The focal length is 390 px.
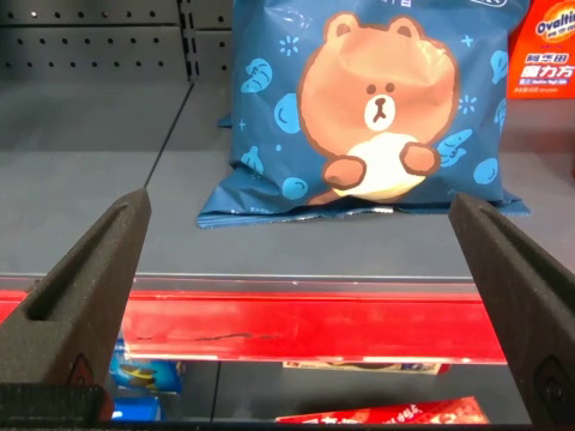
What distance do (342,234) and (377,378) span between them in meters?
0.47

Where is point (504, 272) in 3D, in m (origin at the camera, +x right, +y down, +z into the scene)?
(0.053, 0.014, 0.096)

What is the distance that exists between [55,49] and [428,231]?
1.464 ft

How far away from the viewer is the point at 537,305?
0.276 ft

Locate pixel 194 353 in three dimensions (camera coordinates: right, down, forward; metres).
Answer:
(-0.053, 0.080, 0.223)

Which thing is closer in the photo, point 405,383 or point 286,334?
point 286,334

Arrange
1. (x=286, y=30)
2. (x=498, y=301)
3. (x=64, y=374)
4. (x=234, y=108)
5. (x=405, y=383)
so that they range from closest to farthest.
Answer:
1. (x=64, y=374)
2. (x=498, y=301)
3. (x=286, y=30)
4. (x=234, y=108)
5. (x=405, y=383)

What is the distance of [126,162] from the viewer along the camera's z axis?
1.021 ft

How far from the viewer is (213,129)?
14.07 inches

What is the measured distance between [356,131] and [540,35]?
27.8 centimetres

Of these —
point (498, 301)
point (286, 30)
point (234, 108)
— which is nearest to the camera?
point (498, 301)

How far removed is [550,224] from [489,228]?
19.0 cm

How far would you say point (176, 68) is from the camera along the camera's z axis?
0.45 meters

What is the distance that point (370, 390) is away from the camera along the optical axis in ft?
2.01

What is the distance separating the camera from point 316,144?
0.705 feet

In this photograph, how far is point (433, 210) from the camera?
0.26m

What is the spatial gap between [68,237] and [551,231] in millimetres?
305

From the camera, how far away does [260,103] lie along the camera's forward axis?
21.7 cm

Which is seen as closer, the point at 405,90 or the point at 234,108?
the point at 405,90

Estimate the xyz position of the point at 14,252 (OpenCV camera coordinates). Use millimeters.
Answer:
(-166, 22, 232)

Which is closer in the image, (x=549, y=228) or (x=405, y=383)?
(x=549, y=228)

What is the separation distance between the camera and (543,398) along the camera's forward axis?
82mm

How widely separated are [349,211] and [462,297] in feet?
0.28
